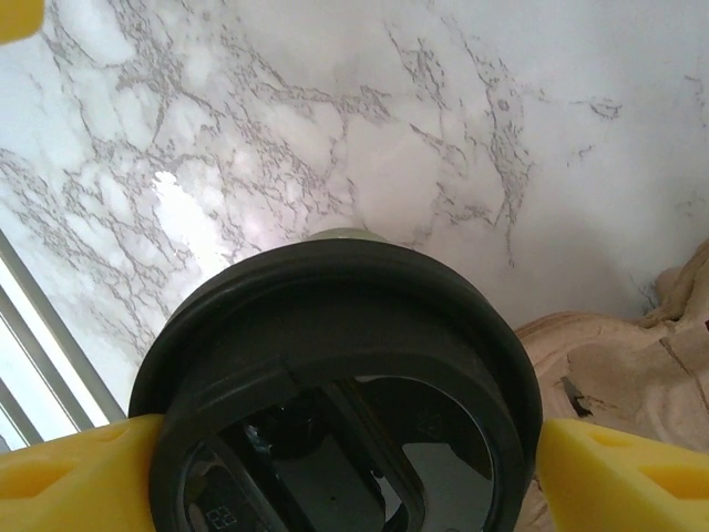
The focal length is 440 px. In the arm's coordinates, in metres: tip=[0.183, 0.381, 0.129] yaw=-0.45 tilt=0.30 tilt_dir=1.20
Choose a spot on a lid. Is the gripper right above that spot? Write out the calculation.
Lid: at (334, 321)
Going straight down, the gripper lands at: (357, 438)
Error right in the picture ≈ -0.005 m
Error up in the picture ≈ 0.028 m
Picture right, in the arm's axes = (cos(yaw), sin(yaw)) = (cos(-0.45), sin(-0.45)) = (0.900, -0.435)
Picture up, in the arm's axes = (-sin(yaw), cos(yaw)) = (0.435, 0.900)
Move = error right × picture right + error up × picture up = -0.005 × (0.900, -0.435) + 0.028 × (0.435, 0.900) = (0.008, 0.027) m
New position = tip + move = (0.183, 0.381) + (0.008, 0.027) = (0.191, 0.408) m
Length of the move = √(0.008² + 0.027²) = 0.028 m
Lined up (within 0.02 m)? 0.028 ≥ 0.02, so no
